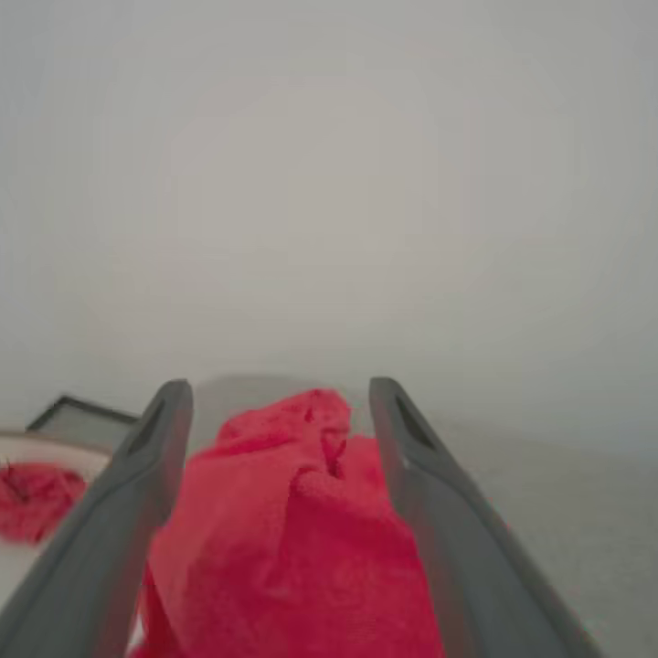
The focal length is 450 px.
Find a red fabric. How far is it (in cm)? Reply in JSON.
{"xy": [34, 492], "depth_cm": 61.2}
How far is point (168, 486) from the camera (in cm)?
8.7
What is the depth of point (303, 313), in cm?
61.2
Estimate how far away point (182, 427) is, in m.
0.095
